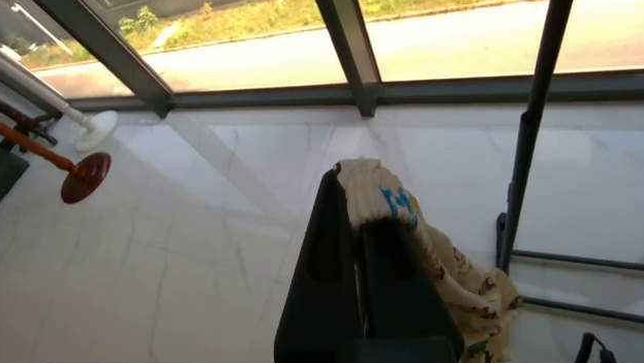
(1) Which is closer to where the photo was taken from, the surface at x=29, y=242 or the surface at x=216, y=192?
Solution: surface at x=216, y=192
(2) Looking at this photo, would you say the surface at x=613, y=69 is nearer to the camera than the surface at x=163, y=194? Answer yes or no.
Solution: yes
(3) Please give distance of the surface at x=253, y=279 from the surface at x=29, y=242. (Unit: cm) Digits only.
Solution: 97.9
